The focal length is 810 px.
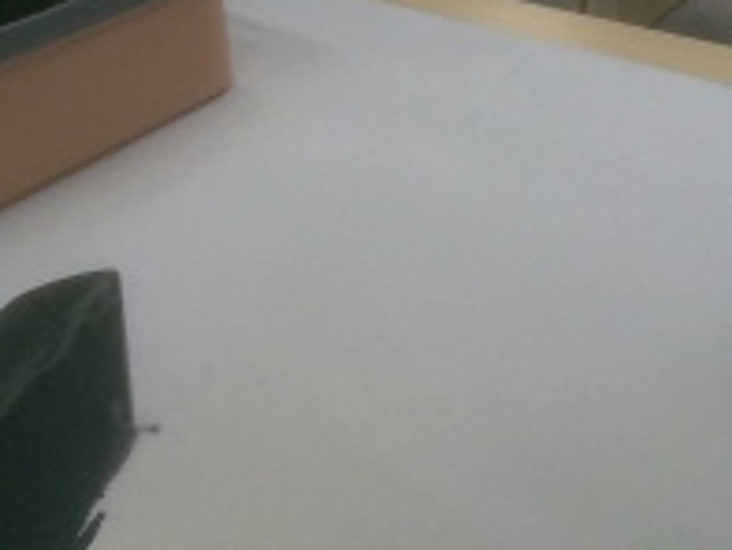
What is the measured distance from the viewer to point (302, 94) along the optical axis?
0.495 m

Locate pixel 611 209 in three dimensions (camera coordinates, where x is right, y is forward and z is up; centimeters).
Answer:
(11.6, 38.0, 3.1)

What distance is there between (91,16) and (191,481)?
253mm

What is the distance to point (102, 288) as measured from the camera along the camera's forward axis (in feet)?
0.289

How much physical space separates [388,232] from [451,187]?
4.8 cm

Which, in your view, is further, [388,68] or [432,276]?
[388,68]

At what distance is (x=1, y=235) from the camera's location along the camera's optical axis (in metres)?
0.400

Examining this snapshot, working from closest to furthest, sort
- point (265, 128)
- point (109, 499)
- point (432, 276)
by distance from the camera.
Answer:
point (109, 499)
point (432, 276)
point (265, 128)

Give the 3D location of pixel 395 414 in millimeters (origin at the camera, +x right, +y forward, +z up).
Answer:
(11, 294, -50)

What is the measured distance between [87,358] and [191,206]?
0.334 meters

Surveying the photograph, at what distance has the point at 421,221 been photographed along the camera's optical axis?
0.384 metres

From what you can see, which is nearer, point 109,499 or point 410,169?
point 109,499

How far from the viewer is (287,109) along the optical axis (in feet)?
1.582

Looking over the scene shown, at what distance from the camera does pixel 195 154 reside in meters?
0.448

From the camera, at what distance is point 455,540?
0.252 metres

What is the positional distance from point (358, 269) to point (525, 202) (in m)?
0.092

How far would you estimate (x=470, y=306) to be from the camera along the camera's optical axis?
0.336 meters
